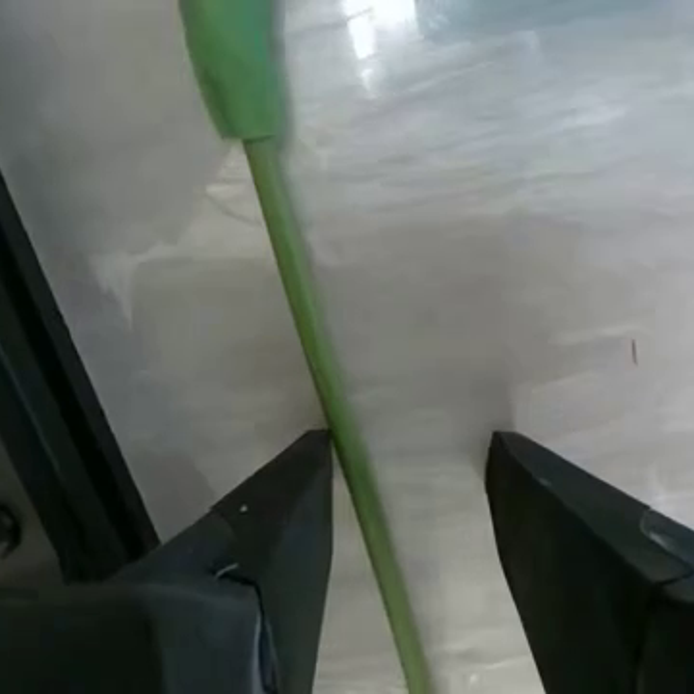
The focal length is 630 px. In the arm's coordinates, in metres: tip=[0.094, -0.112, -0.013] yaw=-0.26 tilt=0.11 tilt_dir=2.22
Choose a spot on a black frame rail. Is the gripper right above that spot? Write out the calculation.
Black frame rail: at (20, 386)
Where the gripper would land: (411, 462)
Gap right in the image ≈ -0.056 m
Gap up in the image ≈ 0.020 m
Image right, in the arm's axes = (cos(yaw), sin(yaw)) = (cos(-0.26), sin(-0.26)) = (0.966, -0.257)
Image up, in the arm's axes = (-sin(yaw), cos(yaw)) = (0.257, 0.966)
Move = gap right * image right + gap up * image up = -0.056 * (0.966, -0.257) + 0.020 * (0.257, 0.966) = (-0.049, 0.034) m
Goal = tip + move = (0.094, -0.112) + (-0.049, 0.034) = (0.045, -0.078) m
Distance to move = sqrt((-0.049)^2 + 0.034^2) = 0.060 m
Lined up (within 0.02 m)? 0.060 >= 0.02, so no
